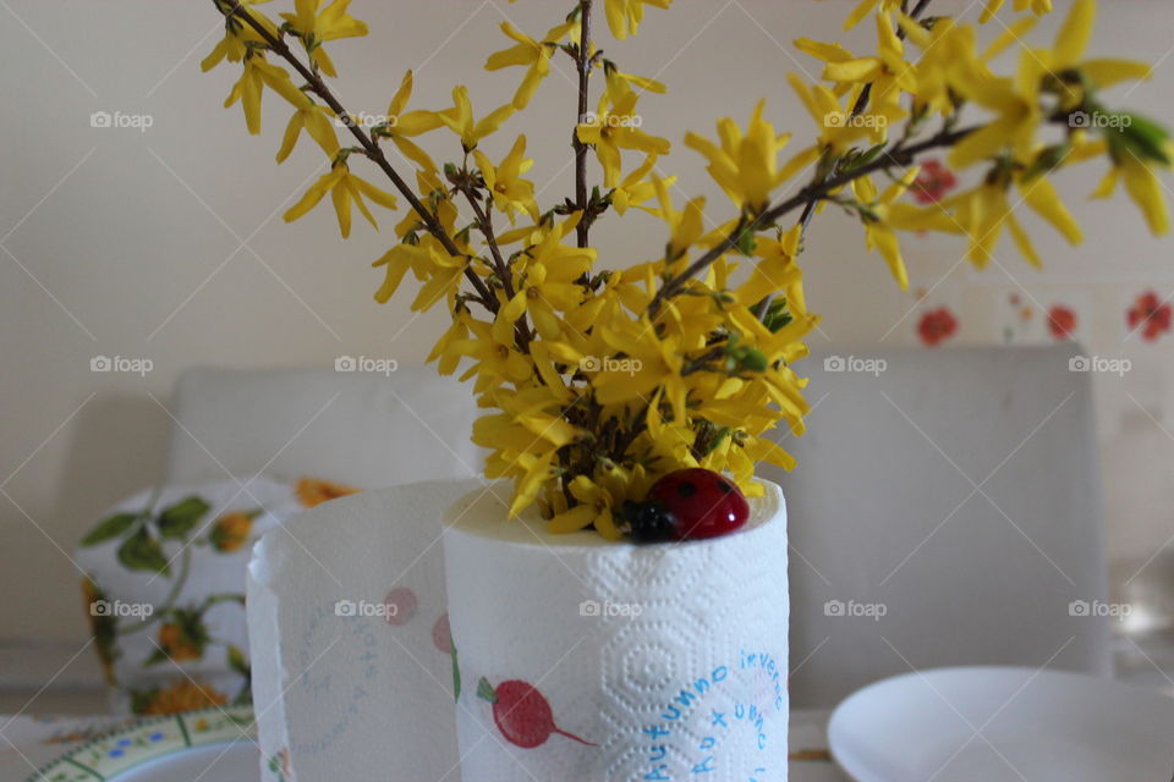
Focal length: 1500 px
length of the yellow forsythia flower @ (341, 197): 4.4 centimetres
the brown twig @ (805, 199) width (real): 0.4 centimetres
the red ladybug ornament @ (687, 507) tip-to-tip length: 4.5 centimetres
the red ladybug ornament @ (687, 507) measured width: 2.6 centimetres
dist the yellow forsythia flower @ (341, 197) to the red ladybug ornament @ (687, 507): 18.9 centimetres
